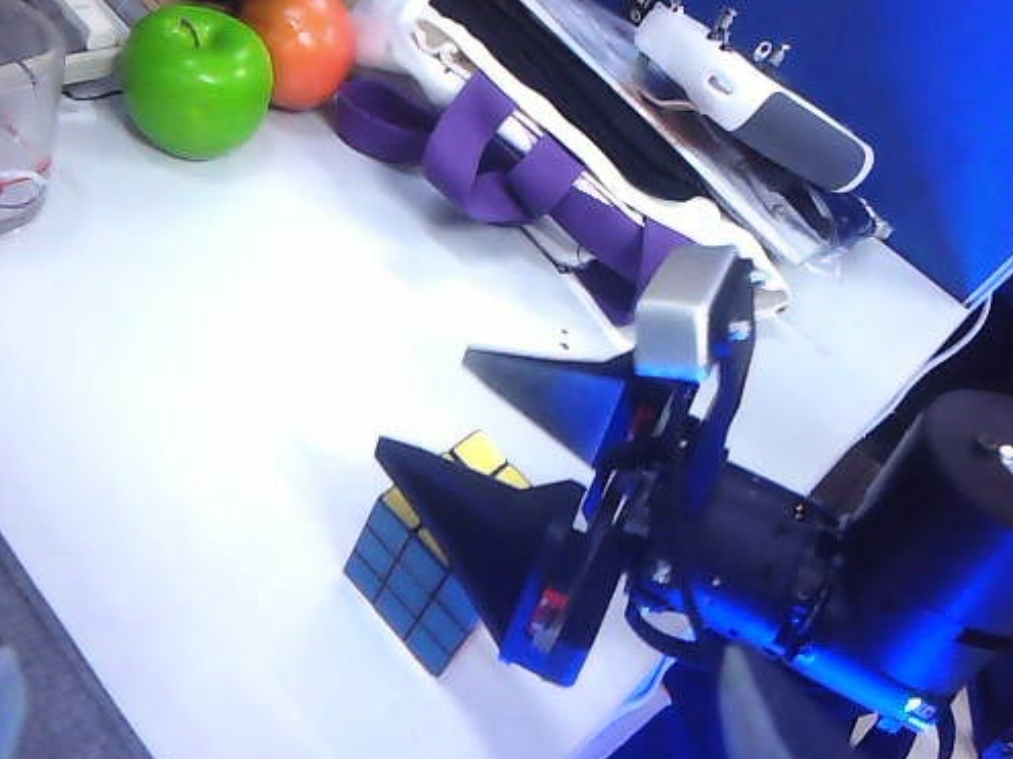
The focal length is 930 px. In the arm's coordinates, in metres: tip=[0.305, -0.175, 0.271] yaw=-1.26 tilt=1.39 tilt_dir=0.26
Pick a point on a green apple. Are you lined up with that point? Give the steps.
Green apple: pixel (197, 82)
Going straight down, the gripper lands: below the picture
Gap right in the picture ≈ -0.085 m
Gap up in the picture ≈ 0.383 m
Picture right, in the arm's axes = (cos(yaw), sin(yaw)) = (cos(-1.26), sin(-1.26)) = (0.306, -0.952)
Picture up, in the arm's axes = (-sin(yaw), cos(yaw)) = (0.952, 0.306)
Move = gap right * picture right + gap up * picture up = -0.085 * (0.306, -0.952) + 0.383 * (0.952, 0.306) = (0.339, 0.198) m
Target = tip + move = (0.305, -0.175) + (0.339, 0.198) = (0.644, 0.023) m
Length of the move = sqrt(0.339^2 + 0.198^2) = 0.393 m
Lined up (within 0.02 m)? 0.393 >= 0.02, so no
